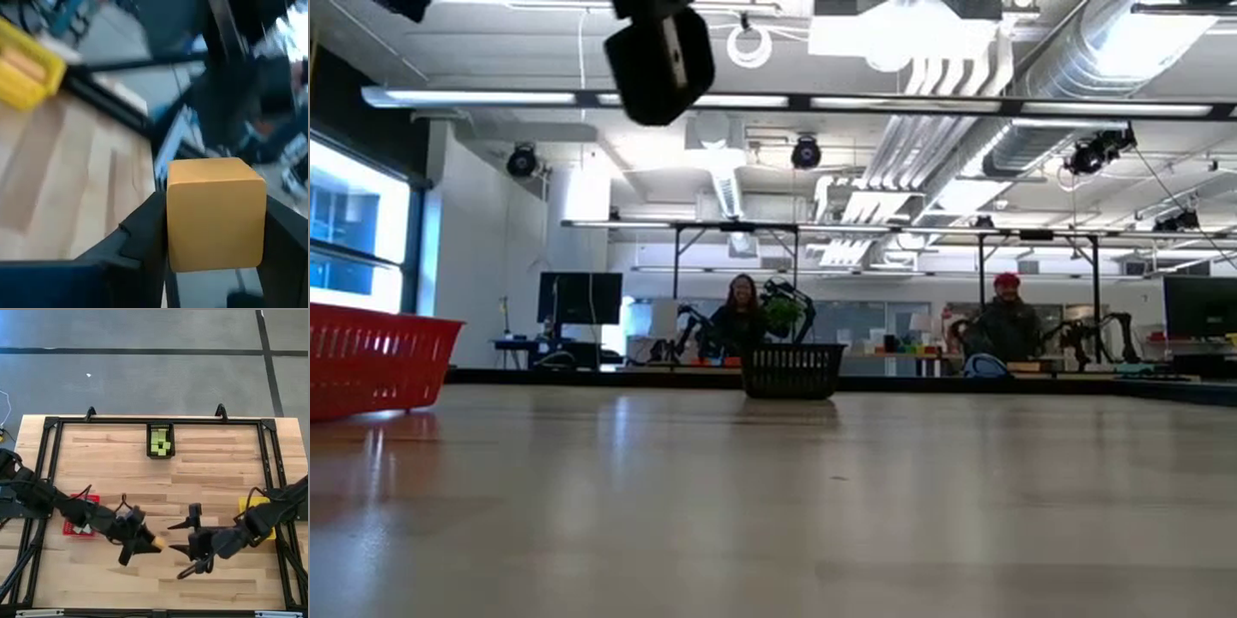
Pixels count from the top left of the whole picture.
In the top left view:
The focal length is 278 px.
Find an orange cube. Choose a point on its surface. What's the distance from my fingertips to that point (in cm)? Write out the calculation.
Where the fingertips would meet: at (208, 205), depth ≈ 11.0 cm
Orange cube: at (216, 213), depth ≈ 8.1 cm
Forward = object depth - fingertip depth = 8.1 - 11.0 = -2.9 cm
Right of the fingertips ≈ 0.0 cm
Down from the fingertips ≈ -0.3 cm
Straight-line distance = sqrt(forward^2 + right^2 + down^2) = sqrt((-2.9)^2 + 0.0^2 + (-0.3)^2) = 2.9 cm
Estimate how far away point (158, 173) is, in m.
0.527
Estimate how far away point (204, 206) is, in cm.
8.0
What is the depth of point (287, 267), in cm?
7.0
